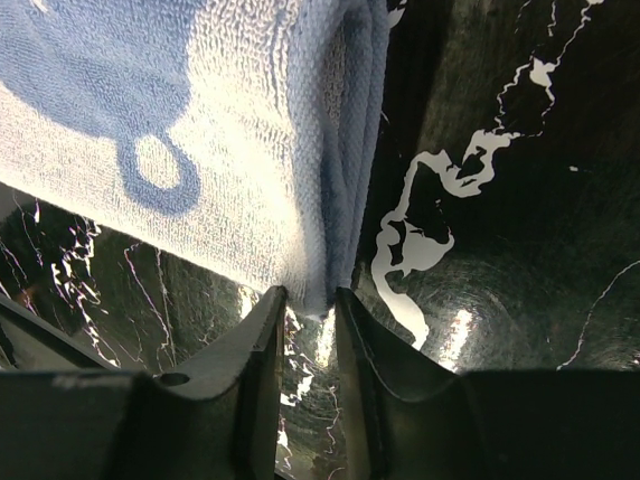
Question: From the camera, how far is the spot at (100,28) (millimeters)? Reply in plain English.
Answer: The spot at (100,28) lies at roughly 123 mm from the camera.

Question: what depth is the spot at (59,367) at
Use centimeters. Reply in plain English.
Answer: The spot at (59,367) lies at roughly 38.6 cm from the camera.

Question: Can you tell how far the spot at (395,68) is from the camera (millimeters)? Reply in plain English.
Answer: Along the camera's viewing axis, the spot at (395,68) is 113 mm out.

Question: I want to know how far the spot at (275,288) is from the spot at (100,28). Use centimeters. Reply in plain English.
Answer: The spot at (275,288) and the spot at (100,28) sit about 9.2 cm from each other.

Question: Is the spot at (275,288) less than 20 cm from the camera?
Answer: yes

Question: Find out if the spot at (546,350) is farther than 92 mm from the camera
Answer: yes

